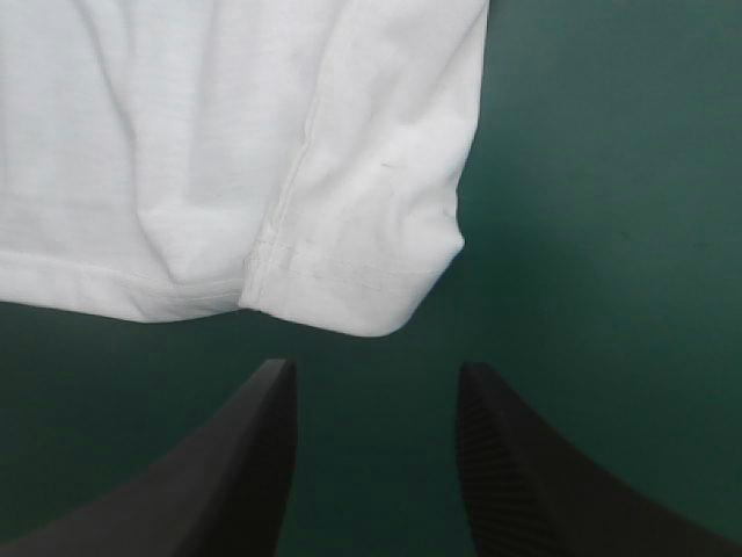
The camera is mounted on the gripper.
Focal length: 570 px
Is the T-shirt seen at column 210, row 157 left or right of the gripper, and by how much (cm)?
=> 6.2 centimetres to the left
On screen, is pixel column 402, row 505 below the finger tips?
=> yes
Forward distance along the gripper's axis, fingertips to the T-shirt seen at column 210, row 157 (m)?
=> approximately 0.111 metres
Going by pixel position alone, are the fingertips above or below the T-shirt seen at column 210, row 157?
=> below
